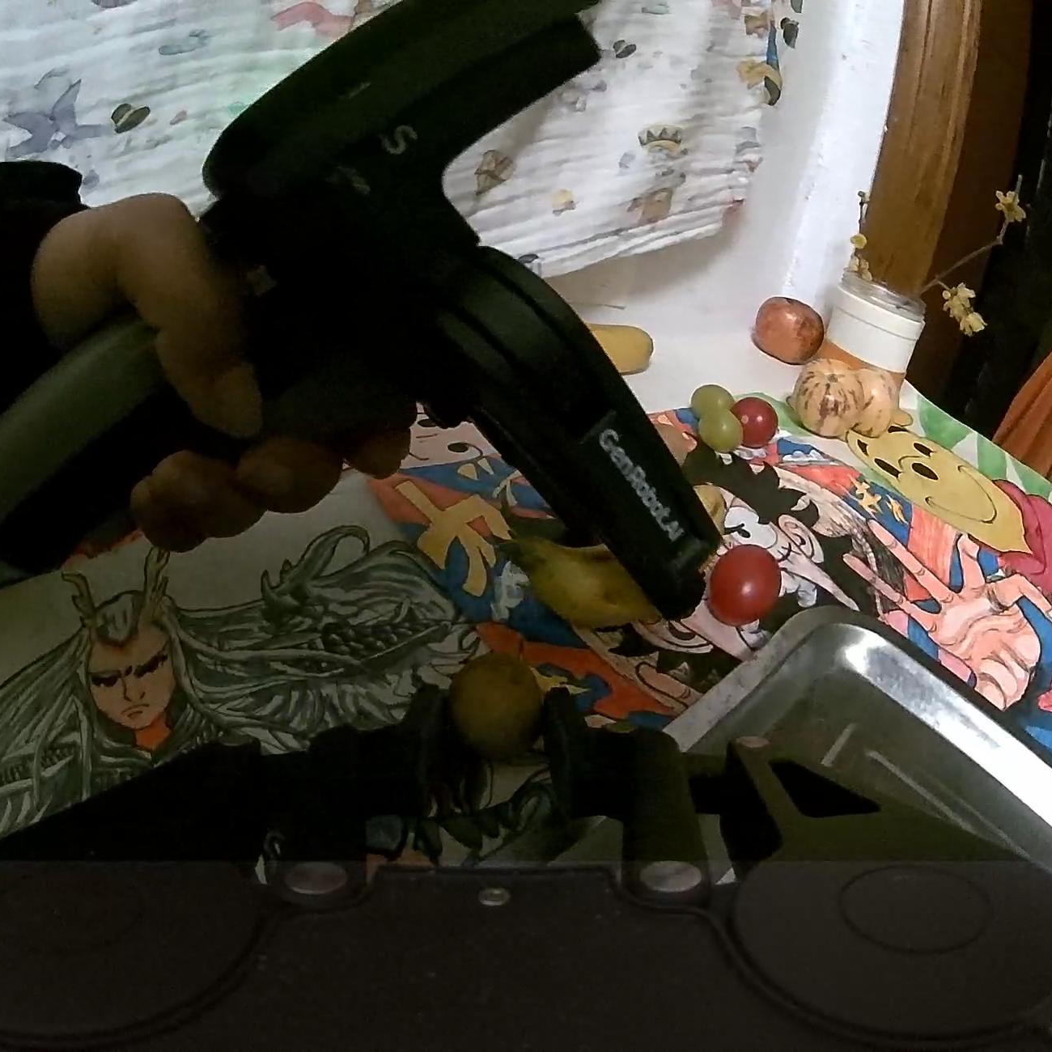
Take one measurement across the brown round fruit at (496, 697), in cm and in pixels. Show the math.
Actual span ≈ 2.5 cm
Opposite edges: (496, 652), (496, 760)
Span in pixels = 760 - 652 = 108 px
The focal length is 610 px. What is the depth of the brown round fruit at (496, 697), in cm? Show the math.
Distance from the camera = focal length * actual span / span in pixels = 610 * 2.5 / 108 = 14.1 cm
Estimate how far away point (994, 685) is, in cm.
20.1
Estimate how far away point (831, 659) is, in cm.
20.1
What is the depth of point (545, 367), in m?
0.104
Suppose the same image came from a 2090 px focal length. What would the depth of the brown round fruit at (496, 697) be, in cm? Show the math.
Distance from the camera = focal length * actual span / span in pixels = 2090 * 2.5 / 108 = 48.4 cm
